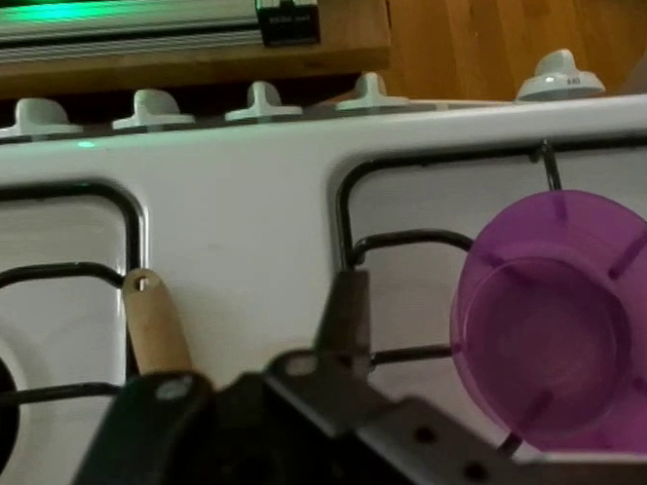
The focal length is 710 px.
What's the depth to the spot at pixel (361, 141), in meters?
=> I'd say 0.404 m.
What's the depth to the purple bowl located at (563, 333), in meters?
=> I'd say 0.355 m.
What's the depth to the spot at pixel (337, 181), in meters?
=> I'd say 0.400 m.
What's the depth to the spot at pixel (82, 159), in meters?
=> I'd say 0.409 m.
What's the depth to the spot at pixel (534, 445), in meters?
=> I'd say 0.318 m.
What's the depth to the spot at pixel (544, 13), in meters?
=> I'd say 1.507 m.
